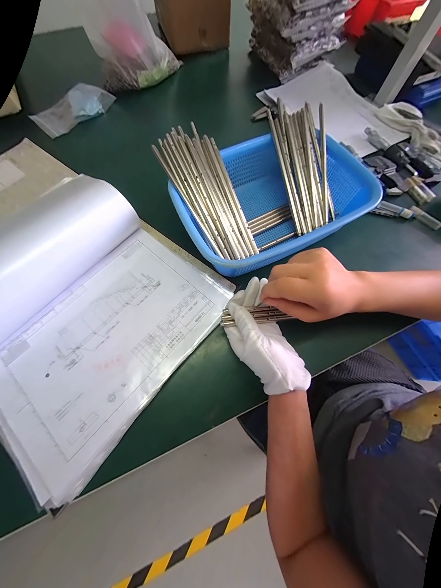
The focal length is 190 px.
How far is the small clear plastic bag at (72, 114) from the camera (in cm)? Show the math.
Edges: (42, 131), (104, 90)
Physical size ≈ 18.1 cm
Size in pixels = √((104 - 42)² + (131 - 90)²) = 74 px
Distance from the camera = focal length · physical size / size in pixels = 190 · 18.1 / 74 = 46.5 cm
